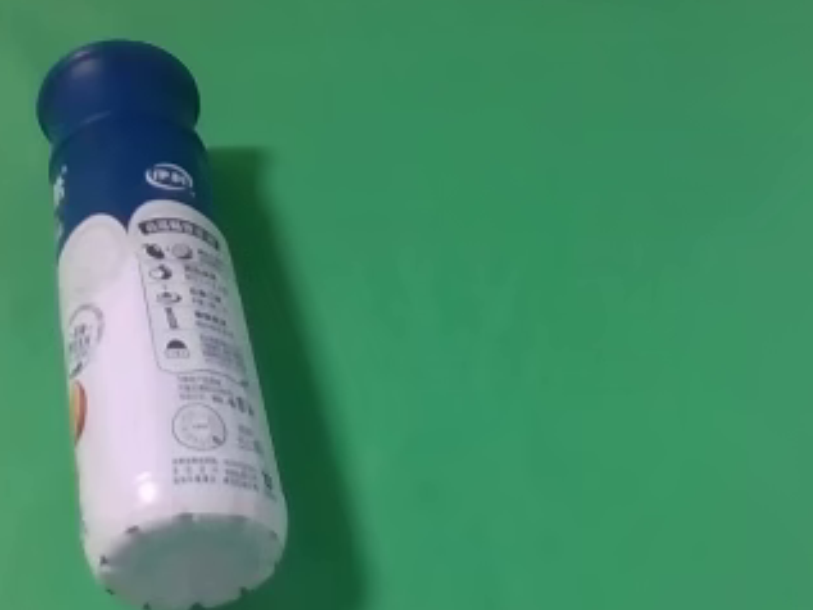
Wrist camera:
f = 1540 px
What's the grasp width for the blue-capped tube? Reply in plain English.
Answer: It measures about 0.05 metres.
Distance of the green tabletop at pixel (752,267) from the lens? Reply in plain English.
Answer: Roughly 0.48 metres from the viewpoint.
